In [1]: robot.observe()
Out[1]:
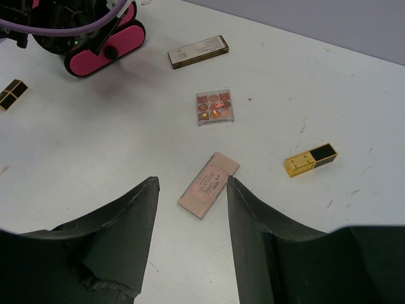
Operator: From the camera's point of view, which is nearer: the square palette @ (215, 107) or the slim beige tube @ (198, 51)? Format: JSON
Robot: {"value": "square palette"}
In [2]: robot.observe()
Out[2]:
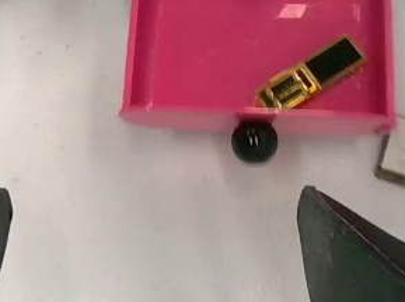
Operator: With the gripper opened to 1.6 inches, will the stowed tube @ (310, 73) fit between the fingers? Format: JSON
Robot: {"value": true}
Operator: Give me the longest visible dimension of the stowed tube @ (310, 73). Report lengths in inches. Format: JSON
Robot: {"value_in": 3.0}
